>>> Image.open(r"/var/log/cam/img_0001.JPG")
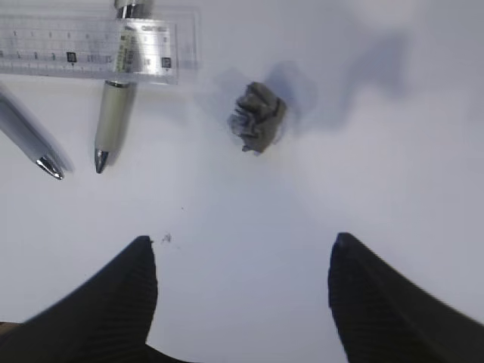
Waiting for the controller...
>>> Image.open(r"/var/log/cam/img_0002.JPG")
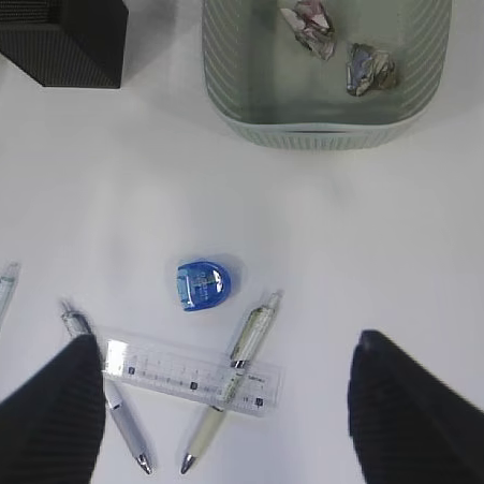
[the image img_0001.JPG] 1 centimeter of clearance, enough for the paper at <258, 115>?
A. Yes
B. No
B
